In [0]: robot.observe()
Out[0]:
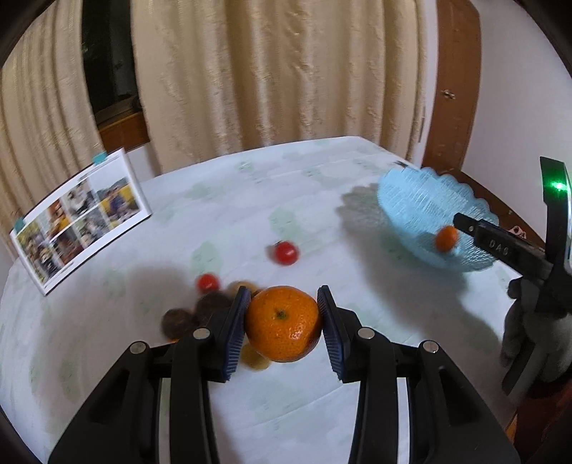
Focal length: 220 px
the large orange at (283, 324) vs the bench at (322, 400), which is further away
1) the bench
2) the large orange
1
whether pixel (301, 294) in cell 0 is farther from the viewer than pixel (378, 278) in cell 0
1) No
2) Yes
1
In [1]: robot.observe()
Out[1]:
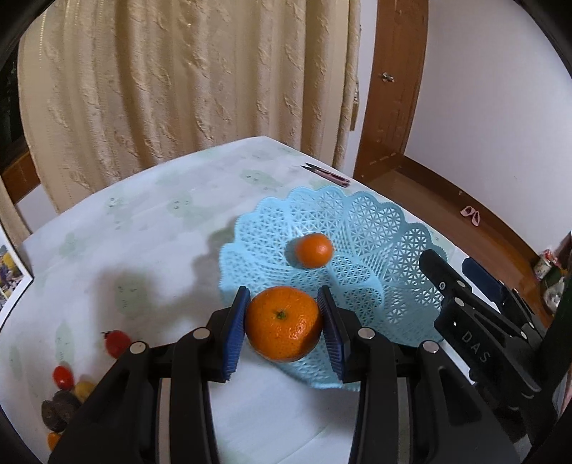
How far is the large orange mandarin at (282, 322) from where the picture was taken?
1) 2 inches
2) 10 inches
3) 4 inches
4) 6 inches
3
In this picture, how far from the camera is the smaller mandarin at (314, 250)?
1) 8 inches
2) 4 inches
1
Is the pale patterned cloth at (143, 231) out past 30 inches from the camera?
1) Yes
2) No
2
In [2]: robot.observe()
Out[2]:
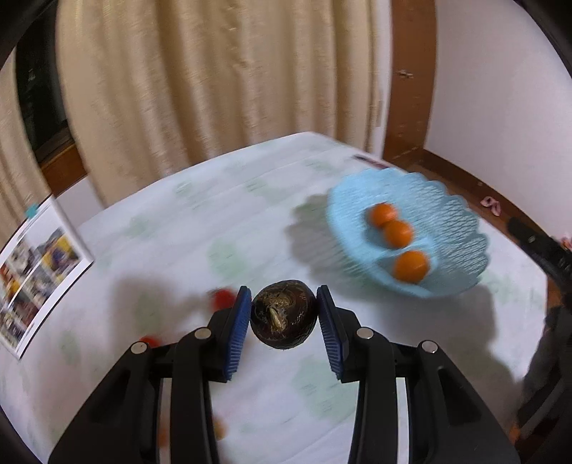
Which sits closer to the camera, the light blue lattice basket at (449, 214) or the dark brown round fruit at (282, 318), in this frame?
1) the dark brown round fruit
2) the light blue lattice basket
1
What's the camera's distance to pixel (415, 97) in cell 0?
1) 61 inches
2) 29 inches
2
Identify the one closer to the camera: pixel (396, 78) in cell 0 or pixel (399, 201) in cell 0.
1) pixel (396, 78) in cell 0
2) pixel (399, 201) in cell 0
2
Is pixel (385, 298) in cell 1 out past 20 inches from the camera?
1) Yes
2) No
2
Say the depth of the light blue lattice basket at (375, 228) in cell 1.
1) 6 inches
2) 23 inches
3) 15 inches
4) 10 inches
4
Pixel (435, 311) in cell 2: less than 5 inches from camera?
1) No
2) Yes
1
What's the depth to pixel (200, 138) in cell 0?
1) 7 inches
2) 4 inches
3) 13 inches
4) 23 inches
4
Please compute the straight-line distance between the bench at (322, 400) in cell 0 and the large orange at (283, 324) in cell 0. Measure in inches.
5 inches
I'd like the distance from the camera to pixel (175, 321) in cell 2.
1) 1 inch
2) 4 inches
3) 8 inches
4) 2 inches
3
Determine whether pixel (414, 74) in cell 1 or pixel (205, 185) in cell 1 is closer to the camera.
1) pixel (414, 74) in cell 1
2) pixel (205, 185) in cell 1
2
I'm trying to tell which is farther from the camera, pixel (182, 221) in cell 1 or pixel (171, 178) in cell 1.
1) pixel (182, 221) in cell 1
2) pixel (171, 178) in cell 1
2
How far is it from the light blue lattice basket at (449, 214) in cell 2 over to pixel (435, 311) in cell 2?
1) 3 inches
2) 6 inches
2
